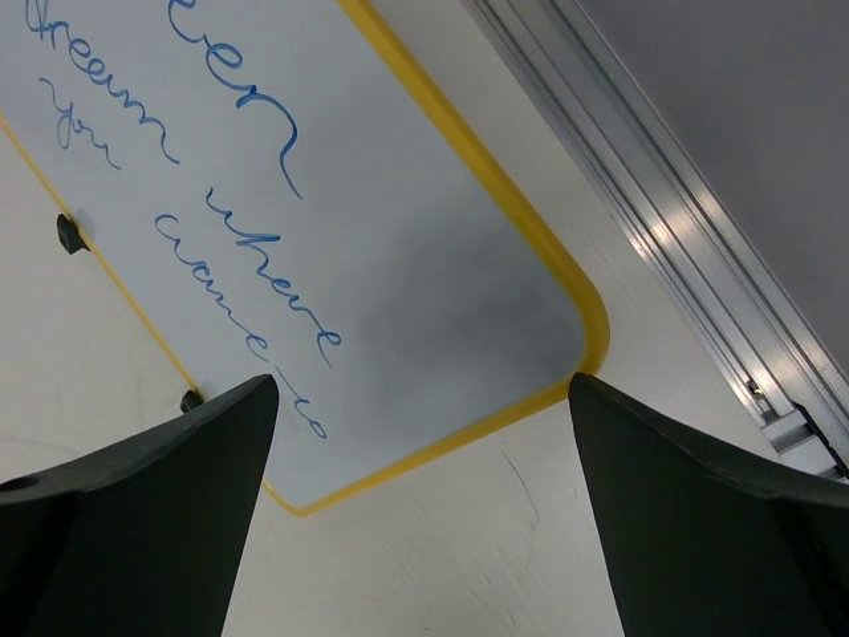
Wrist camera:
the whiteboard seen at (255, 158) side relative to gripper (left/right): left
